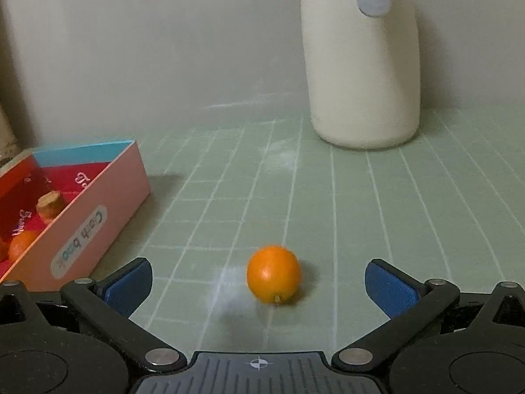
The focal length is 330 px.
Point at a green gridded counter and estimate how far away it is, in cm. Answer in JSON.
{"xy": [392, 213], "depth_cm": 23.9}
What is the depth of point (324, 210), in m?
0.26
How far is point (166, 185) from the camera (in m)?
0.34
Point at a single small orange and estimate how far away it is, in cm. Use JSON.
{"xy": [273, 274], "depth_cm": 17.2}
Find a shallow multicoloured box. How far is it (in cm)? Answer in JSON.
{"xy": [83, 230], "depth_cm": 22.1}
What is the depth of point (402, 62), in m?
0.28
